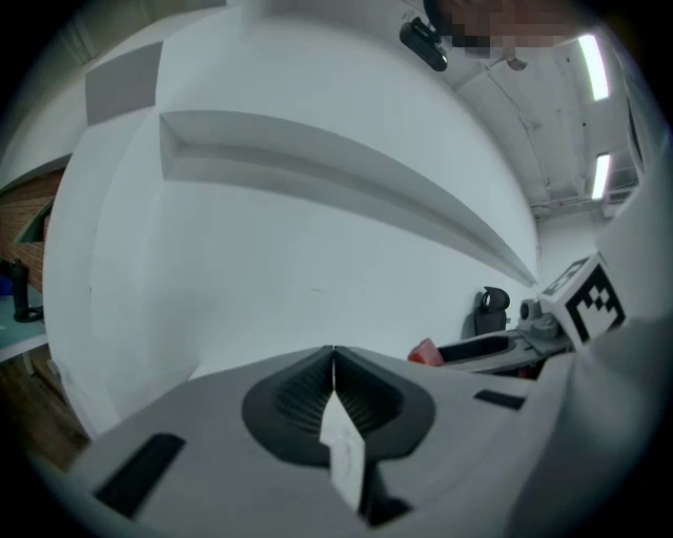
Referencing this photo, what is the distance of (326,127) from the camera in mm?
343

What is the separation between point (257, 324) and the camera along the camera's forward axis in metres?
0.424

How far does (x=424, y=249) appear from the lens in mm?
658

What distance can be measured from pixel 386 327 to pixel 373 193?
520mm

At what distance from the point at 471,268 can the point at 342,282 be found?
892mm

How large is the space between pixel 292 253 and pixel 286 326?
22.1 centimetres

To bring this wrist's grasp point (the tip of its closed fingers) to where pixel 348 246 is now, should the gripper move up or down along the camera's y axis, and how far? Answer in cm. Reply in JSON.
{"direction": "up", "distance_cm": 12.9}

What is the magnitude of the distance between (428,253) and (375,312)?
377 mm

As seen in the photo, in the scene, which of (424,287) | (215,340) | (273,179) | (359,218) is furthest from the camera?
(424,287)

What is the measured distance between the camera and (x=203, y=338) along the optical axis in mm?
365

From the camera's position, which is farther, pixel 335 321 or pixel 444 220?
pixel 444 220

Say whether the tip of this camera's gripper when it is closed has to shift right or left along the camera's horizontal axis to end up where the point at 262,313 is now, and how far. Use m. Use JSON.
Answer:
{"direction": "left", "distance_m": 0.225}

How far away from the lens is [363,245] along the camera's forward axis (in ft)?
1.798

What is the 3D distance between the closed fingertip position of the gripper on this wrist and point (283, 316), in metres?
0.391

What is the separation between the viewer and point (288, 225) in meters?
0.461

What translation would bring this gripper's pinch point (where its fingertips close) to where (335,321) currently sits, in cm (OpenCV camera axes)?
(-1.0, 12.0, 39.8)

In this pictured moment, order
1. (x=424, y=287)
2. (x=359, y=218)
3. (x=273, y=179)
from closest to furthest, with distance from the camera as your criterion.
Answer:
(x=273, y=179) → (x=359, y=218) → (x=424, y=287)

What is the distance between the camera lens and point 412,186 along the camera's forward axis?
53.7cm

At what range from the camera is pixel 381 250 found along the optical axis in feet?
1.882

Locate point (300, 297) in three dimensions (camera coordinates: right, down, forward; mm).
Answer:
(-111, 89, 470)

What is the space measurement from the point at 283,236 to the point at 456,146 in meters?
0.980

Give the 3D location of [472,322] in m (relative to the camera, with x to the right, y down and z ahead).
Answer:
(0.916, 0.361, 0.846)

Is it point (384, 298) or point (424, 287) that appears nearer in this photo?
point (384, 298)

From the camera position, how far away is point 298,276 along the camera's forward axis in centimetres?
46.9

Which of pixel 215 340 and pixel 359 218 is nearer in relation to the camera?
pixel 215 340

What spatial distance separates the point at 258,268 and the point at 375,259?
39.4 centimetres

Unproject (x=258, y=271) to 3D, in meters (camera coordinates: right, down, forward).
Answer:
(-0.226, 0.008, 0.429)
